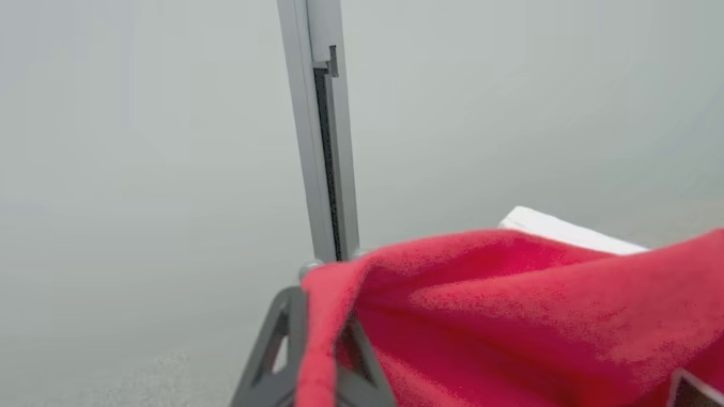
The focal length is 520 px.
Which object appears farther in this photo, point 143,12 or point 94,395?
point 143,12

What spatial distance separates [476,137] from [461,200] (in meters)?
0.089

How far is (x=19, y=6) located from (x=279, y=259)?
15.45 inches

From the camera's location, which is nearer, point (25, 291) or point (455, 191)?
point (25, 291)

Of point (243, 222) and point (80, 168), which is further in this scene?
point (243, 222)

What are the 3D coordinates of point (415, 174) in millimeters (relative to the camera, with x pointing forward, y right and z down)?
(715, 71, -37)

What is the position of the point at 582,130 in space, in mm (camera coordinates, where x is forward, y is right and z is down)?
(790, 318, -103)

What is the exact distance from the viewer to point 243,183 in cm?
63.5

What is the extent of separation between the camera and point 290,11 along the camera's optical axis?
1.963ft

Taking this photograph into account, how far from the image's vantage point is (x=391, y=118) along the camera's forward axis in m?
0.677

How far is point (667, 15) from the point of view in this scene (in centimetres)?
77.6

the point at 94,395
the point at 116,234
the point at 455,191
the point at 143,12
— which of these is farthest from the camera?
the point at 455,191

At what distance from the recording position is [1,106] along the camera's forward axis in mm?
515

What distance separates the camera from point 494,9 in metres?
0.679

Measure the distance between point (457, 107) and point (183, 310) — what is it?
444 millimetres

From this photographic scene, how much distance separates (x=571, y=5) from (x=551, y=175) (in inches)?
9.00

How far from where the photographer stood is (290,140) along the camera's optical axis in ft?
2.106

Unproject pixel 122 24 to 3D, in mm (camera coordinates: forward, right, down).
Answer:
(537, -245, -184)

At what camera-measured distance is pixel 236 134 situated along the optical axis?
61.5cm

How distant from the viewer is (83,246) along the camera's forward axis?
1.914 feet

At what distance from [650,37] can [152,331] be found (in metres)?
0.795

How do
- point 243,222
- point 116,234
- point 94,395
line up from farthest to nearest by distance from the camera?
point 243,222
point 116,234
point 94,395

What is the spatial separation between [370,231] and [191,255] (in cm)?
24.0
